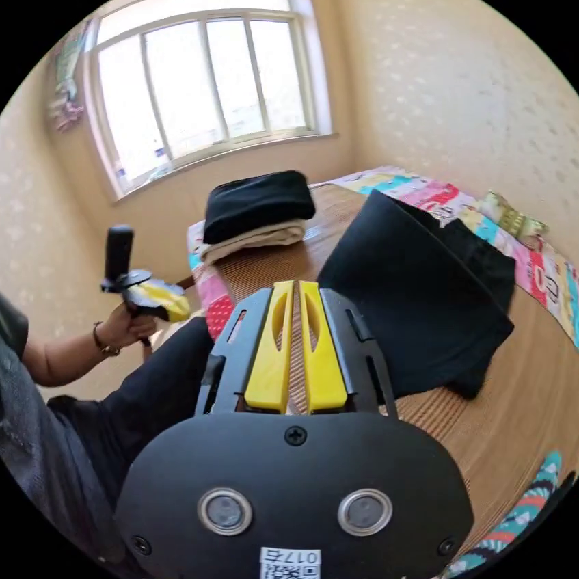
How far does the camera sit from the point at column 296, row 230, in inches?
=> About 25.6 inches.
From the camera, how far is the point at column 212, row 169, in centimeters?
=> It's 129.8 centimeters away.
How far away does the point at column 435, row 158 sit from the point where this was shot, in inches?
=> 40.0 inches.
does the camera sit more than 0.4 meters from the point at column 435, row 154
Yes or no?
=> yes
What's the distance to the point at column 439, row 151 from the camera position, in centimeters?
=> Its depth is about 95.1 centimeters.
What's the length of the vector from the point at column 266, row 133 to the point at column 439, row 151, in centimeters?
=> 148.4 centimeters
